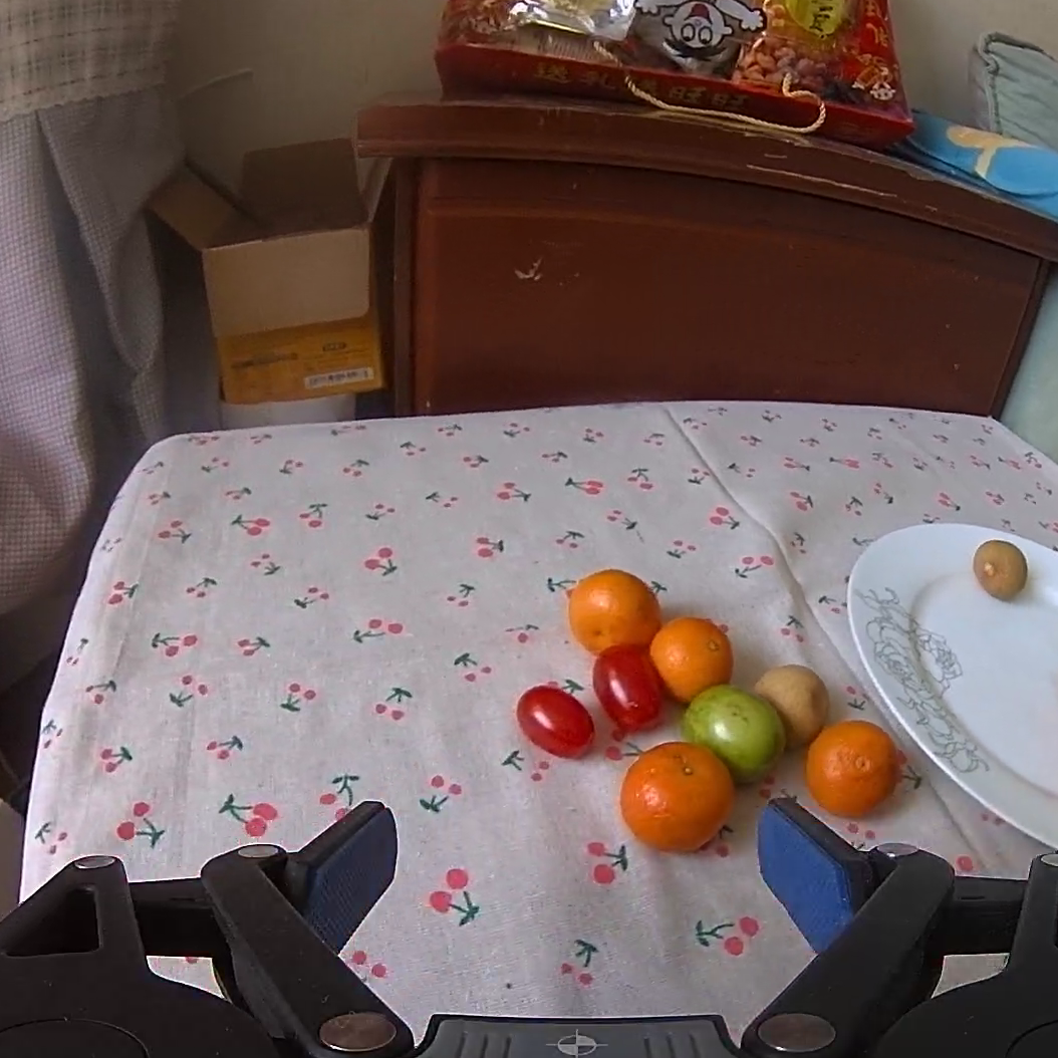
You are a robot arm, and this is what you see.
the orange at <676, 797> physical width (meters)	0.032
deeper object, the green fruit at <737, 725> vs the white plate at <960, 666>	white plate
the orange at <676, 797>-the cardboard box at <285, 253> closer to camera	orange
